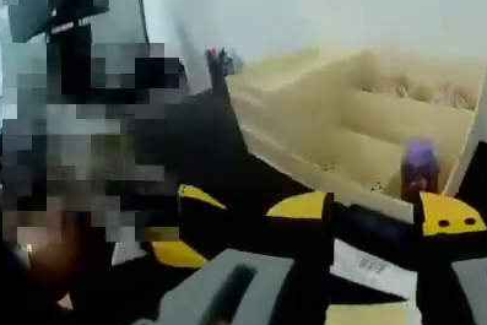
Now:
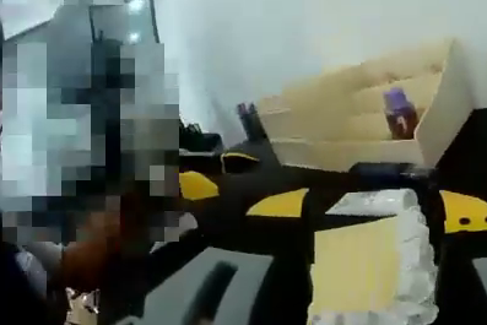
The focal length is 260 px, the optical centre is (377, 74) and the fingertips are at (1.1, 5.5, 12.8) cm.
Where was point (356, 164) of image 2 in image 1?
[352, 207]
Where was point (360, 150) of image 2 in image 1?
[356, 194]
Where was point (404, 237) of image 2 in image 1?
out of view
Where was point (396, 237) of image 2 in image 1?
out of view
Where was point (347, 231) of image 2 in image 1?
[359, 312]
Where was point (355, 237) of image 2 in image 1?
[367, 322]
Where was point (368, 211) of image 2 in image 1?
[374, 284]
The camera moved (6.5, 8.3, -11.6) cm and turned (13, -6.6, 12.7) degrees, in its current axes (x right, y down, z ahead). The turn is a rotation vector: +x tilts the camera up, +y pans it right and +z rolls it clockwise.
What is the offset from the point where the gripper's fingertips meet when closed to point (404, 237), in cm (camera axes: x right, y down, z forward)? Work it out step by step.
Same point in image 1: out of view, so can't triangulate
Depth by eye ≈ 17.5 cm
Right of the camera ≈ 2.1 cm
Down from the camera ≈ 12.9 cm
From the fingertips = (right, down, depth) - fingertips = (2.1, 12.9, 17.5) - (1.1, 5.5, 12.8) = (1.0, 7.4, 4.7) cm
Is that point where the fingertips would close? no
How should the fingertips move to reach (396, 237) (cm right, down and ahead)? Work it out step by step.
Same point in image 1: out of view, so can't triangulate
Depth by eye ≈ 17.9 cm
Right of the camera ≈ 1.6 cm
Down from the camera ≈ 13.1 cm
From the fingertips = (right, down, depth) - fingertips = (1.6, 13.1, 17.9) - (1.1, 5.5, 12.8) = (0.5, 7.6, 5.1) cm
Is that point where the fingertips would close? no
